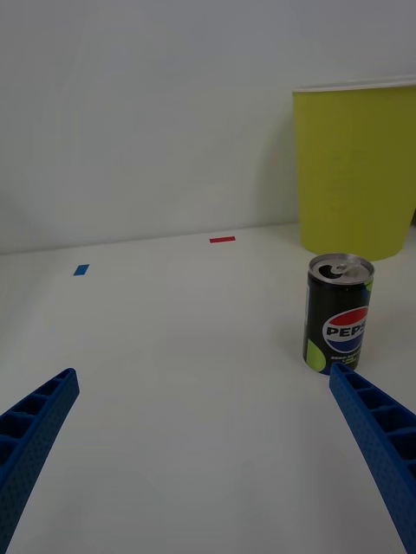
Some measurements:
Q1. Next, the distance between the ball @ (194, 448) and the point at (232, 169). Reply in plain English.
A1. This image doesn't seem to have a ball in it.

Q2. Any idea how far the can @ (338, 312) is from the point at (76, 255)? Reply in plain English.
A2. The vector from the can @ (338, 312) to the point at (76, 255) has a length of 50.0 centimeters.

